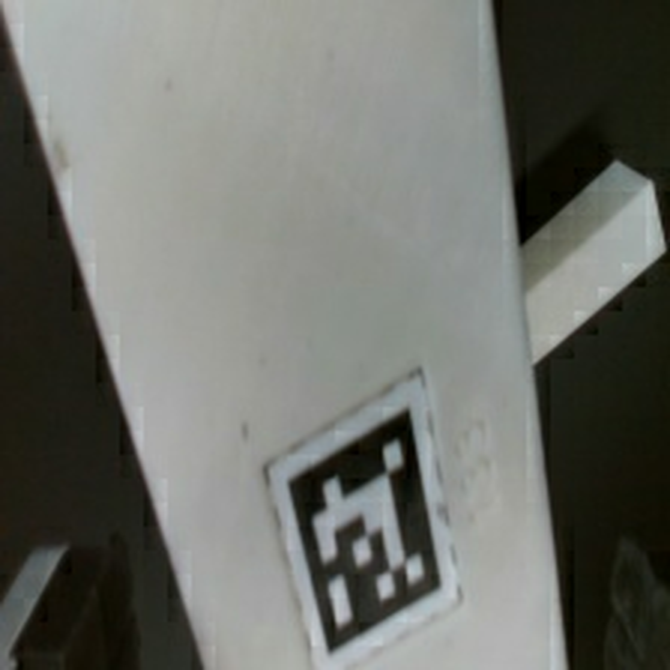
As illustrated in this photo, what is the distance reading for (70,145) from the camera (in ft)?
0.207

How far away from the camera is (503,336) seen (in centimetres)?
7.1

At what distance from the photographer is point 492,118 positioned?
65 millimetres

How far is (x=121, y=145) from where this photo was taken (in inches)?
2.50

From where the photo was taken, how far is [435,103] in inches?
2.53

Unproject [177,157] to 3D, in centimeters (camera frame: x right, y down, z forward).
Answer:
(-2.2, -1.3, 6.4)

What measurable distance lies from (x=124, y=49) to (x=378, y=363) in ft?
0.138

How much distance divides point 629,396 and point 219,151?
26.4cm

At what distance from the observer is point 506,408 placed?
0.240 feet

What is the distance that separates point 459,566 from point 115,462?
0.238 meters

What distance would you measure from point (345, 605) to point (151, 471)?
33mm

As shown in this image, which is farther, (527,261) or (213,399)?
(527,261)

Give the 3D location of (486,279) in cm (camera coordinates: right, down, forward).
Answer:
(2.1, -0.4, 6.9)

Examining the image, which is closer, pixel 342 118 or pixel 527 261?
pixel 342 118

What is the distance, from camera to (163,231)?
66 millimetres

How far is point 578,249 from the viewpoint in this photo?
213 millimetres

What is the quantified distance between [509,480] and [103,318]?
0.207 feet

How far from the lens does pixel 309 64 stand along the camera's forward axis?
6.3 cm

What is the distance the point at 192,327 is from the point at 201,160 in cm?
1.4

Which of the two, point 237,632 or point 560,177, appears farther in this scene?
point 560,177

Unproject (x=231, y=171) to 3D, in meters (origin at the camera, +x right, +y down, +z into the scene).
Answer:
(-0.015, -0.012, 0.065)
